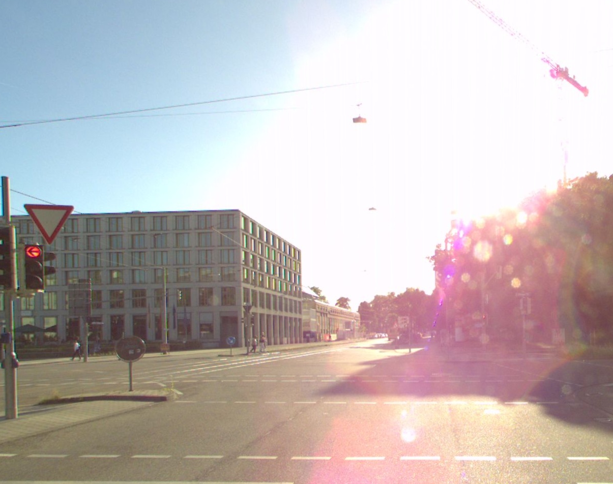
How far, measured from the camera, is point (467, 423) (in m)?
7.77

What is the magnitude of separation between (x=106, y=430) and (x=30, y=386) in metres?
11.9

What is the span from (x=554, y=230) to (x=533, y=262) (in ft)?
10.3

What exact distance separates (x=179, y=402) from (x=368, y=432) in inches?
231

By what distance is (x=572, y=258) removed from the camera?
3696 cm

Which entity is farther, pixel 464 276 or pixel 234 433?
pixel 464 276

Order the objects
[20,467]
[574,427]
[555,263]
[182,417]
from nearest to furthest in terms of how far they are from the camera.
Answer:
[20,467] < [574,427] < [182,417] < [555,263]

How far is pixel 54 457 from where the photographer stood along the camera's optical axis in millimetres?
7047

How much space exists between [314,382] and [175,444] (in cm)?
886

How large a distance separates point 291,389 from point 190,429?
5707mm

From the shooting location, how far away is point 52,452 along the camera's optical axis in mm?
7313

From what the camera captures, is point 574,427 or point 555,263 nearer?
point 574,427

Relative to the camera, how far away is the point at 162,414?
10.4 meters

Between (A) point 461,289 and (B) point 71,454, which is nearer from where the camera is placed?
(B) point 71,454

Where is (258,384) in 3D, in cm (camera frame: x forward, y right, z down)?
(1573, -144, 440)

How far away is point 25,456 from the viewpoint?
710cm

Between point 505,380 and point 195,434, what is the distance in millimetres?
10538

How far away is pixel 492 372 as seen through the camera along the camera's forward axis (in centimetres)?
1724

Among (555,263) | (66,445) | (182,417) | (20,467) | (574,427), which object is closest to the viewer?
(20,467)

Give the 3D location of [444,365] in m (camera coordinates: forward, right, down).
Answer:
(21.66, 6.33, 5.53)

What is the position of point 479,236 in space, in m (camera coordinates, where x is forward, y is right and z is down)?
(52.94, 19.20, -0.87)

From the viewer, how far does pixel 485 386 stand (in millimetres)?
13217

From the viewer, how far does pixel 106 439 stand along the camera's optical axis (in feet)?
26.5
